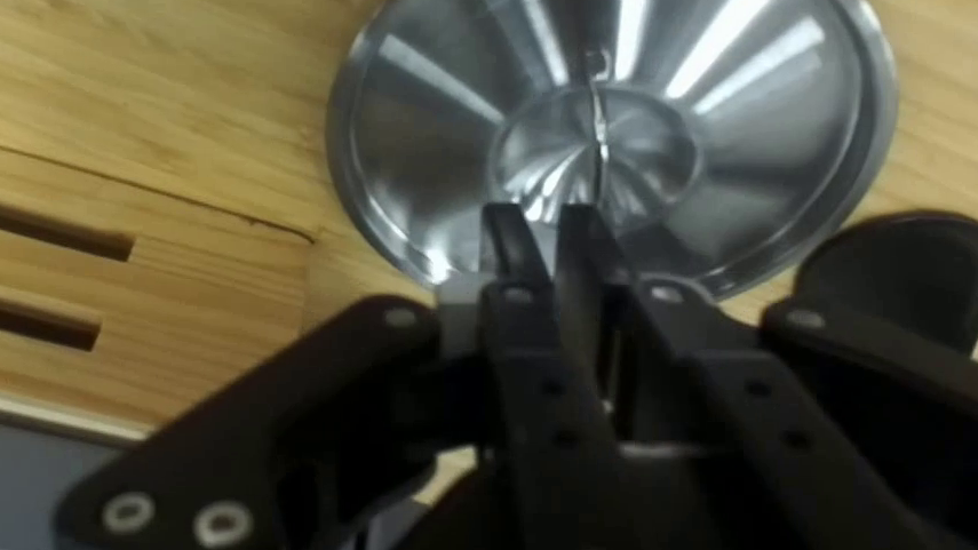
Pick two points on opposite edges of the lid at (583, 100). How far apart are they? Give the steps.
Real size: about 12.0 cm
Opposite edges: (329, 103), (894, 98)
Size in the image = sqrt((894 - 329)^2 + (103 - 98)^2) = 565 px
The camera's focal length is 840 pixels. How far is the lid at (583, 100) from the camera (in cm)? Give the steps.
Depth = focal length * real size / size in the image = 840 * 12.0 / 565 = 17.8 cm
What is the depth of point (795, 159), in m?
0.187
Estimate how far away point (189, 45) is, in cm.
18.9
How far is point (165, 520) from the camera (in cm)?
8.3
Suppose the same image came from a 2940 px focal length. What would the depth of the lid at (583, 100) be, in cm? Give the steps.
Depth = focal length * real size / size in the image = 2940 * 12.0 / 565 = 62.4 cm
